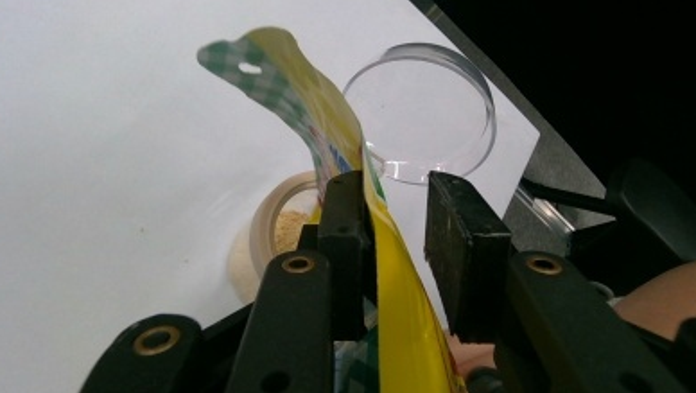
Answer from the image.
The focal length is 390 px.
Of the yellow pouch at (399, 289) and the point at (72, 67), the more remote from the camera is the point at (72, 67).
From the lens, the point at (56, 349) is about 8.8 in away.
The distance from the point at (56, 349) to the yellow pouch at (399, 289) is 9.4 in.
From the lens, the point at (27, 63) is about 10.3 in away.
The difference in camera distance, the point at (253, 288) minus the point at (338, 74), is -3.6 in.
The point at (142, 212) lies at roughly 10.4 in from the camera.
